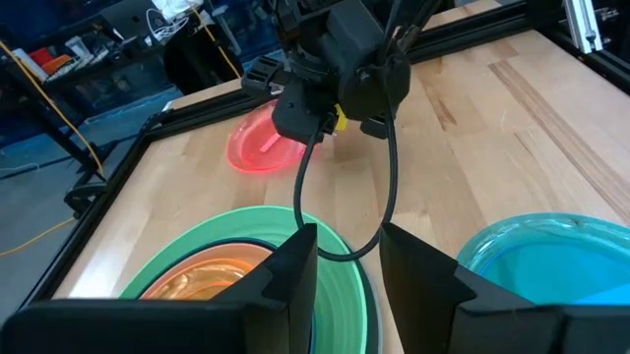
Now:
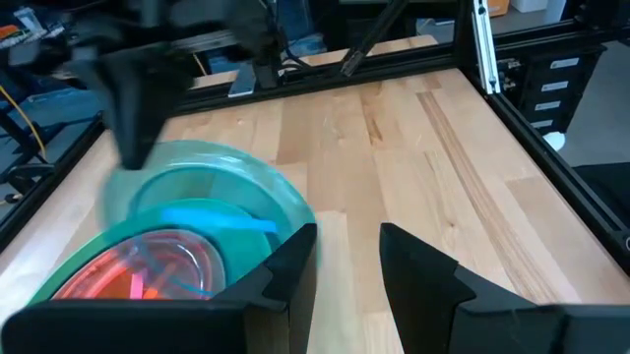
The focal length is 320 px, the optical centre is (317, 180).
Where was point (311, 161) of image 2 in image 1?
[374, 156]
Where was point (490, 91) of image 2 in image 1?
[588, 50]
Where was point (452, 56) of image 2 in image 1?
[525, 16]
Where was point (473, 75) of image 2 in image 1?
[560, 34]
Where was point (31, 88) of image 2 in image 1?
[87, 112]
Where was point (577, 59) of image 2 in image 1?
out of view
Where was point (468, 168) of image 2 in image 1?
[579, 147]
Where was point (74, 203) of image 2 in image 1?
[128, 221]
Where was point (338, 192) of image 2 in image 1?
[413, 189]
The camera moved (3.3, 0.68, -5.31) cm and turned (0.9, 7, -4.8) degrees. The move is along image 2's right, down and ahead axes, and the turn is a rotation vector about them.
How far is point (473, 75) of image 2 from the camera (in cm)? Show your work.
Match in image 1: (560, 34)
Lens distortion: small
Without the rotation = (560, 34) rotated by (-0.9, -7, 4.8) degrees = (512, 69)
Shift in x = 512 − 473 = 39 px
Pixels from centre = 512 − 317 = 195 px
Depth = (focal length × move right − pixels from centre × move ahead) ÷ shift = (320 × 3.3 − 195 × (-5.31)) ÷ 39 = (1056 − (-1035.45)) ÷ 39 = 2091.45 ÷ 39 = 53.6 cm
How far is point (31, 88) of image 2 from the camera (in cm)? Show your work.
Match in image 1: (87, 112)
Lens distortion: small
Without the rotation = (87, 112) rotated by (-0.9, -7, 4.8) degrees = (30, 88)
Shift in x = 30 − 31 = -1 px, too small to triangulate
Depth ≈ 327.0 cm
